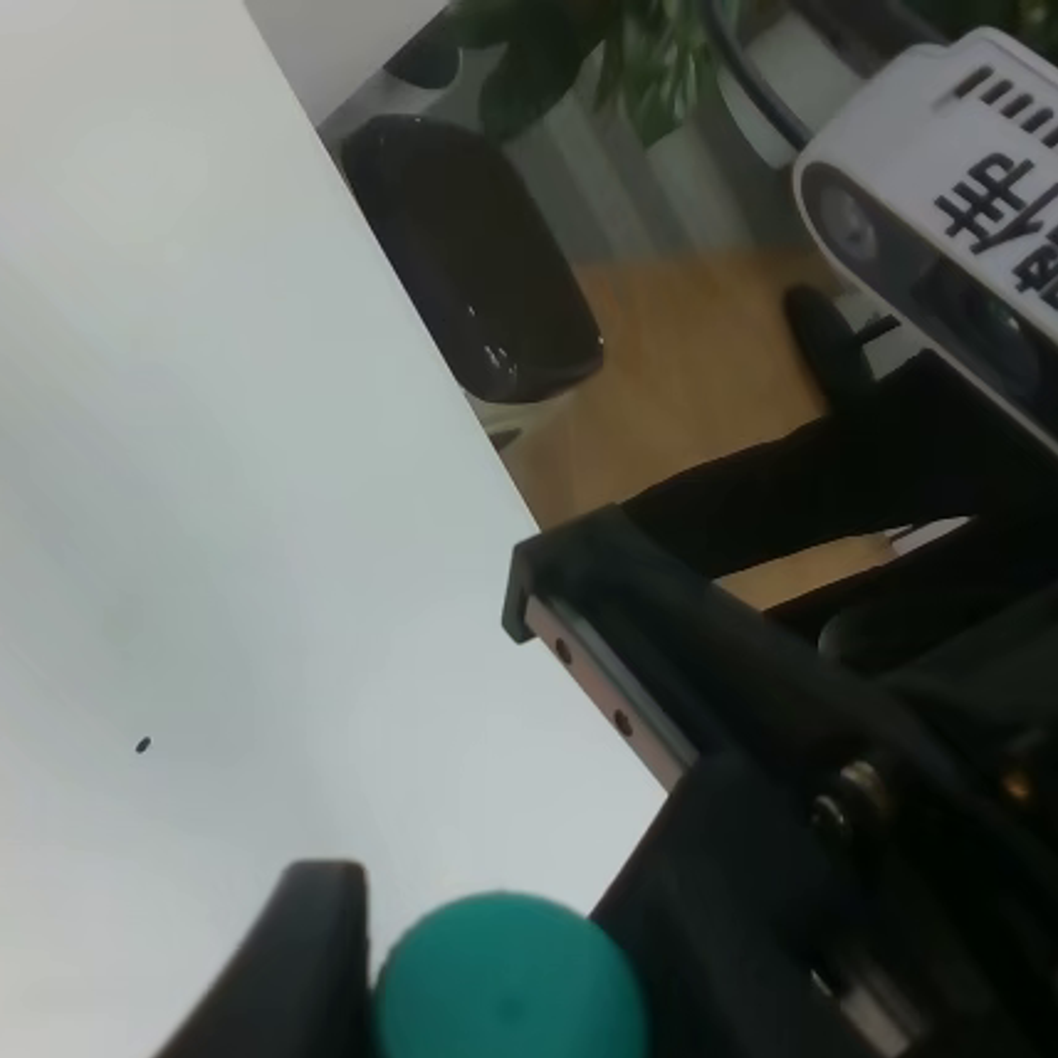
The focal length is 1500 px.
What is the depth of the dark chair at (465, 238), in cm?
119.4
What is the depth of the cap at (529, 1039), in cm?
9.9
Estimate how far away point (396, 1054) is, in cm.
10.0
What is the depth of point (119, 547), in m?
0.507
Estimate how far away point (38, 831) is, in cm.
42.7
